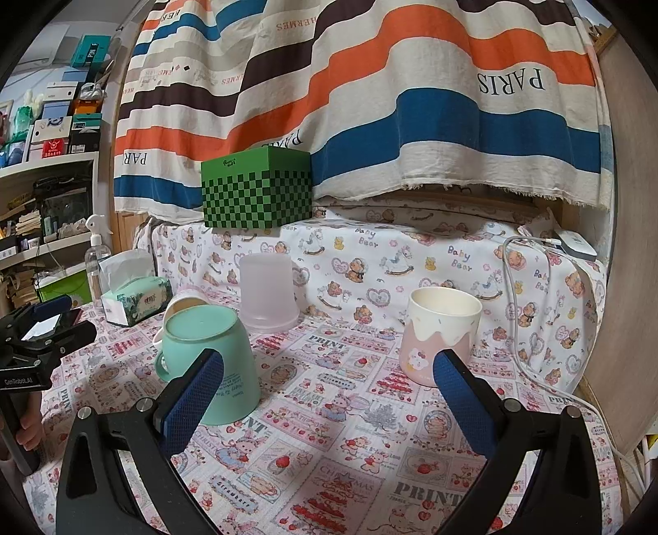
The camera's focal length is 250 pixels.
Question: I'd like to know the width of the frosted plastic cup. Give it in millimeters.
Answer: About 84 millimetres

Question: distance from the teal mug located at (x=234, y=358) to the frosted plastic cup located at (x=268, y=292)? Give it in millimeters.
Answer: About 184 millimetres

Question: I want the one farther from the camera, the teal mug or the frosted plastic cup.
Answer: The frosted plastic cup

Question: Okay, and how long is the frosted plastic cup? Give it in millimeters.
Answer: About 124 millimetres

